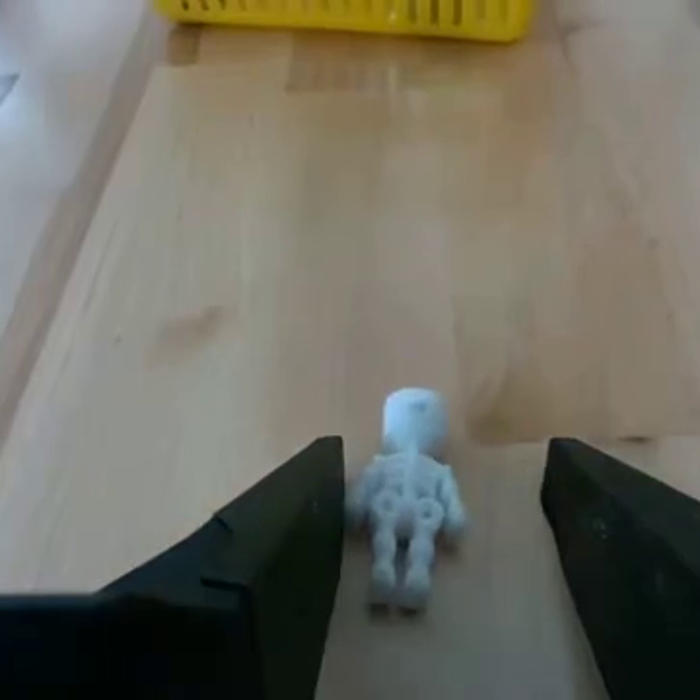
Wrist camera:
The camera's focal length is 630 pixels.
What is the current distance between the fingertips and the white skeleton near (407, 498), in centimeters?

1.1 cm.

